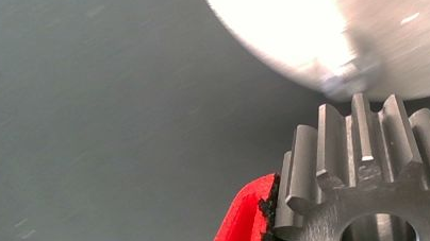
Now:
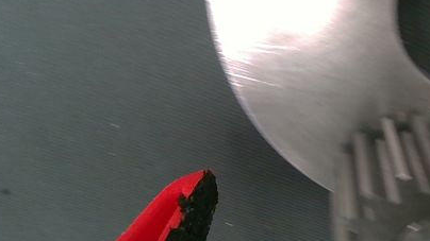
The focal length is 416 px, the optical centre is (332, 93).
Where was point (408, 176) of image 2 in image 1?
moved
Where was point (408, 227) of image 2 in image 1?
moved
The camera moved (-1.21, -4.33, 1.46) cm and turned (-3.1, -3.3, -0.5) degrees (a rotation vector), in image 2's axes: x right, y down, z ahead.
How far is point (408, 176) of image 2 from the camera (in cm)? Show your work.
In image 1: it moved, so can't triangulate
Estimated depth ≈ 9.3 cm
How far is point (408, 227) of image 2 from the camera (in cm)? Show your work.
In image 1: it moved, so can't triangulate
Estimated depth ≈ 9.2 cm
